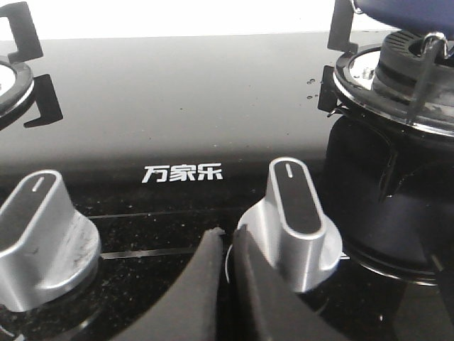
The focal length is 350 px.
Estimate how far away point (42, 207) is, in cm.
12.7
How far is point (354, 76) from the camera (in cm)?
29.3
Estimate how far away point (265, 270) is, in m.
0.075
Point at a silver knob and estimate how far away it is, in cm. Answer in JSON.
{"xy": [50, 243], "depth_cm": 12.9}
